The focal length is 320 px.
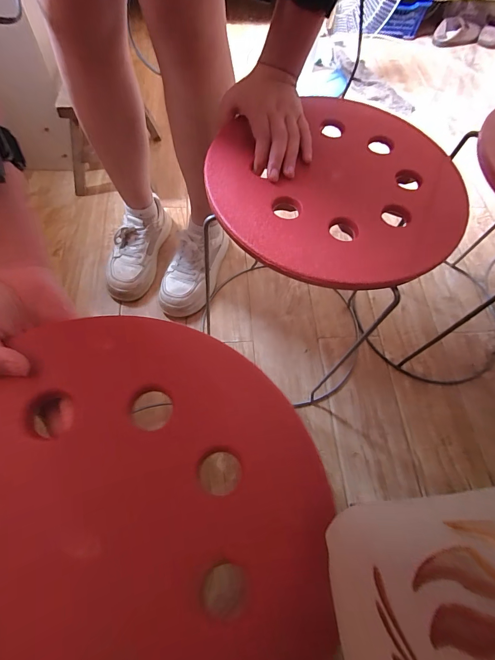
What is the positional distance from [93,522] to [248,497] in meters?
0.097

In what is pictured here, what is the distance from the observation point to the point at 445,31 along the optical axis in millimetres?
1370

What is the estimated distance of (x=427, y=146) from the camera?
0.406m

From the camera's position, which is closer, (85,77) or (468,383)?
(85,77)

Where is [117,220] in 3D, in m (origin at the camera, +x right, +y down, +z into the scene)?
(-0.346, -0.293, 0.863)

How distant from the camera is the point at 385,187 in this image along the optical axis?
1.233 feet

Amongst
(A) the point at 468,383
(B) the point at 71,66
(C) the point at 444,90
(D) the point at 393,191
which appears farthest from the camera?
(C) the point at 444,90

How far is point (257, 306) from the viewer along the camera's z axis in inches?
30.42

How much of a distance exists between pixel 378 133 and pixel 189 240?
39.5cm

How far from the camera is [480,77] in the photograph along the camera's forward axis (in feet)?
4.208

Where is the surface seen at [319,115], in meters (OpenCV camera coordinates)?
(0.095, -0.284, 0.428)

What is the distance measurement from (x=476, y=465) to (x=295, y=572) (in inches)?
24.42

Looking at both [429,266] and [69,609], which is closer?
[69,609]

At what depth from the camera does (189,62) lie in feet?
1.352

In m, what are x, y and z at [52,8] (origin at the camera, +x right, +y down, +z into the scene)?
(-0.229, -0.377, 0.380)

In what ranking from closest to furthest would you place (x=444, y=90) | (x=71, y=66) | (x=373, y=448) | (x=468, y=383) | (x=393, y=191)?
(x=393, y=191)
(x=71, y=66)
(x=373, y=448)
(x=468, y=383)
(x=444, y=90)

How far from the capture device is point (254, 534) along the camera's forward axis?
0.675 feet

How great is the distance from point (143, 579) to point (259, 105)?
456 millimetres

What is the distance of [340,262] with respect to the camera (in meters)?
0.325

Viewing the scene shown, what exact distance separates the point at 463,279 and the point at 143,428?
912 mm

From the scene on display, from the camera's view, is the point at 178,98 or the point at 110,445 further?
the point at 178,98

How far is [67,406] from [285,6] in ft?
1.479

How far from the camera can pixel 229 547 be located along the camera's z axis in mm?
203
